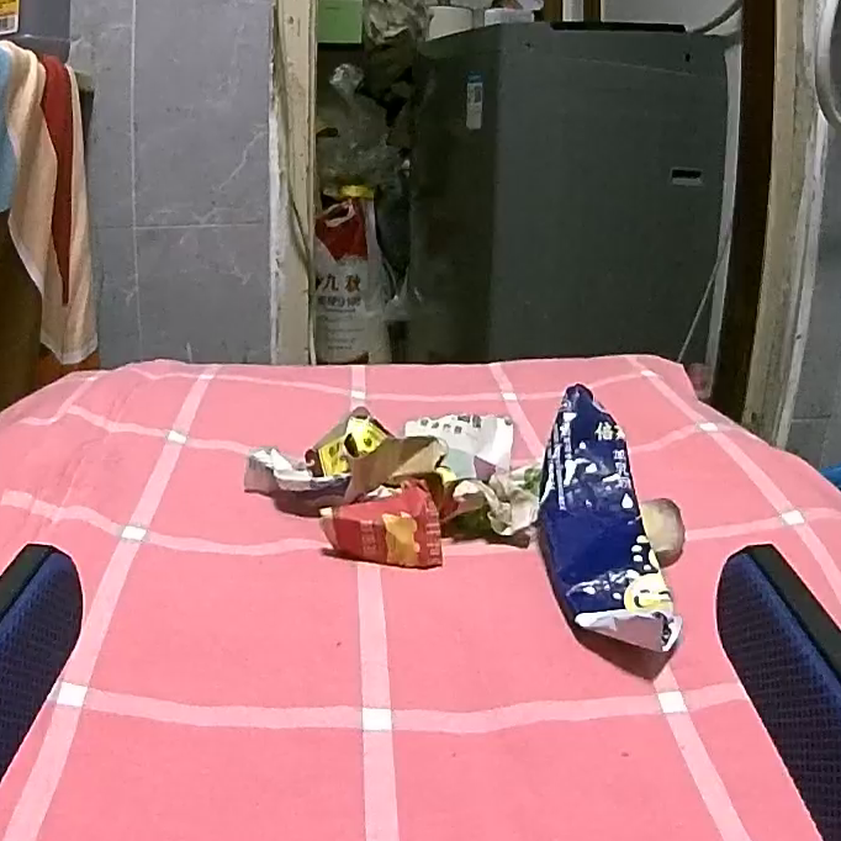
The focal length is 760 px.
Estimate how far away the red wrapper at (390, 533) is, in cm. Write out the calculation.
Actual size ≈ 4.7 cm
Endpoints: (336, 552), (439, 518)
Size in the image = √((439 − 336)² + (552 − 518)²) = 108 px
Depth = focal length × actual size / size in the image = 760 × 4.7 / 108 = 33.1 cm
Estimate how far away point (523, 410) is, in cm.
50.8
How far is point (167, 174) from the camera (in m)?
0.812
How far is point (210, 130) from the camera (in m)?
0.809
